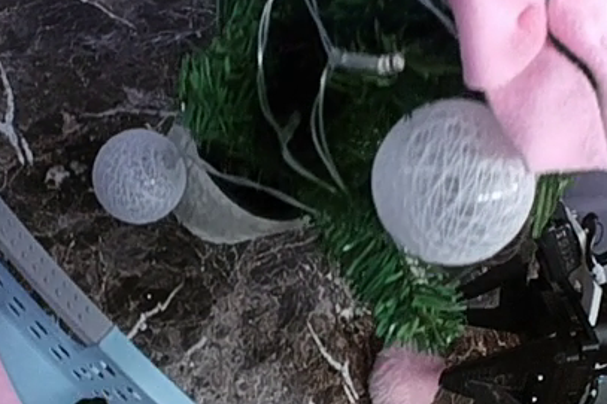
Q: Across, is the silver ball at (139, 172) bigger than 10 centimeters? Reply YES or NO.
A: NO
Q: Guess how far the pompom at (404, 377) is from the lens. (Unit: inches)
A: 13.2 inches
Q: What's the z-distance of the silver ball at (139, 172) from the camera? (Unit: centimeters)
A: 24.4 centimeters
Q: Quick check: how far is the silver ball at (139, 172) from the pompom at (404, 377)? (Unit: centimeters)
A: 23.6 centimeters
